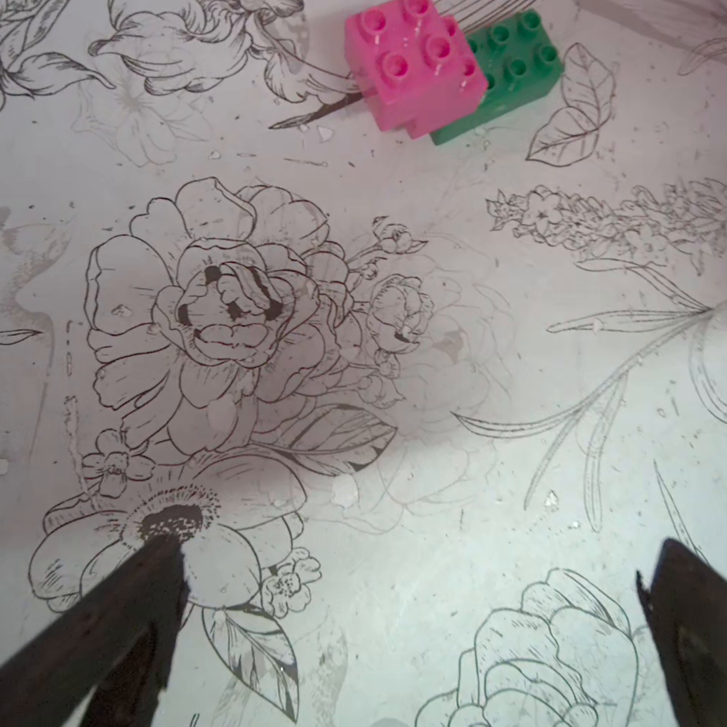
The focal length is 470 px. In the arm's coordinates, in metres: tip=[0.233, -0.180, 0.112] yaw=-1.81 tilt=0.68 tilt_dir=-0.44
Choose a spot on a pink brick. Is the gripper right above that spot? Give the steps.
Pink brick: pixel (411, 59)
Spot straight below the gripper: (379, 478)
Gap right in the picture: about 0.004 m
Gap up in the picture: about 0.135 m
Picture right, in the arm's axes = (cos(yaw), sin(yaw)) = (cos(-1.81), sin(-1.81)) = (-0.237, -0.972)
Picture up, in the arm's axes = (-sin(yaw), cos(yaw)) = (0.972, -0.237)
Move = gap right * picture right + gap up * picture up = 0.004 * (-0.237, -0.972) + 0.135 * (0.972, -0.237) = (0.130, -0.036) m
Target = tip + move = (0.233, -0.180) + (0.130, -0.036) = (0.363, -0.216) m
Distance to move = sqrt(0.130^2 + (-0.036)^2) = 0.135 m
Lined up (within 0.02 m)? 0.135 >= 0.02, so no
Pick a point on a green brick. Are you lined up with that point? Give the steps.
Green brick: pixel (521, 64)
Spot straight below the gripper: (379, 478)
Gap right in the picture: about 0.057 m
Gap up in the picture: about 0.163 m
Picture right, in the arm's axes = (cos(yaw), sin(yaw)) = (cos(-1.81), sin(-1.81)) = (-0.237, -0.972)
Picture up, in the arm's axes = (-sin(yaw), cos(yaw)) = (0.972, -0.237)
Move = gap right * picture right + gap up * picture up = 0.057 * (-0.237, -0.972) + 0.163 * (0.972, -0.237) = (0.145, -0.094) m
Target = tip + move = (0.233, -0.180) + (0.145, -0.094) = (0.378, -0.274) m
Distance to move = sqrt(0.145^2 + (-0.094)^2) = 0.173 m
Lined up (within 0.02 m)? 0.173 >= 0.02, so no
